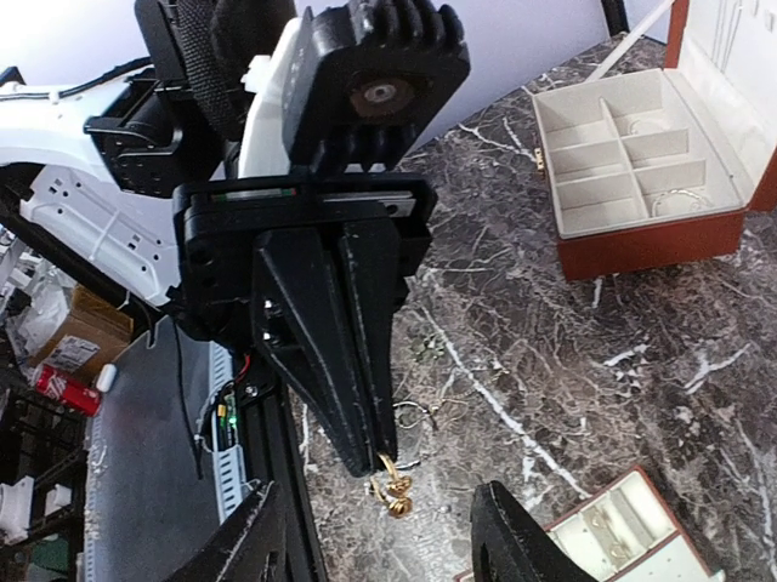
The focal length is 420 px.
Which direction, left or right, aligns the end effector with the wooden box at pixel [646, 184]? right
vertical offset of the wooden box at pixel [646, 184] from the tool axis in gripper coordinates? 0.035 m up
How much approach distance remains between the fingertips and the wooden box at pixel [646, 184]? 0.292 m
